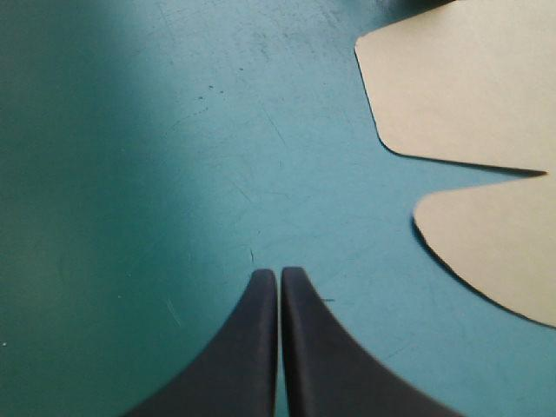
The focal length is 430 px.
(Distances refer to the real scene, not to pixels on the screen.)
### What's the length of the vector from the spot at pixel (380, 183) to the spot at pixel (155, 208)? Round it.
about 0.14 m

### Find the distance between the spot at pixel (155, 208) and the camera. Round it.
about 0.27 m

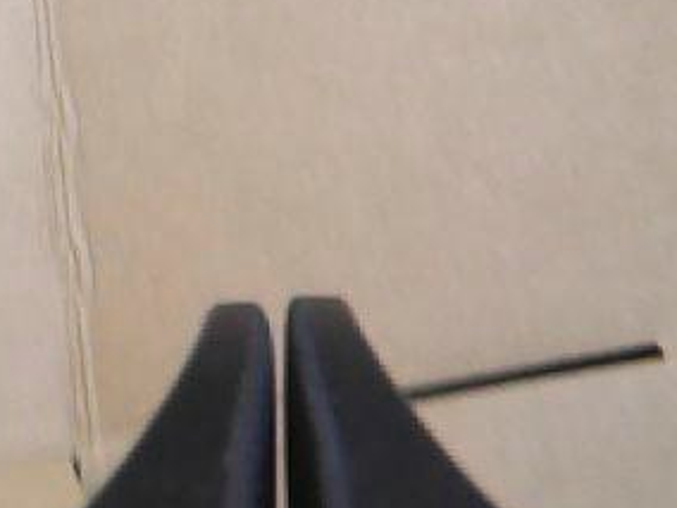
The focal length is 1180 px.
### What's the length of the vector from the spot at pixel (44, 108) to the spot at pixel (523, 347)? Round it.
about 0.12 m

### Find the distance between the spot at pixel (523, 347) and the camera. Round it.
about 0.26 m

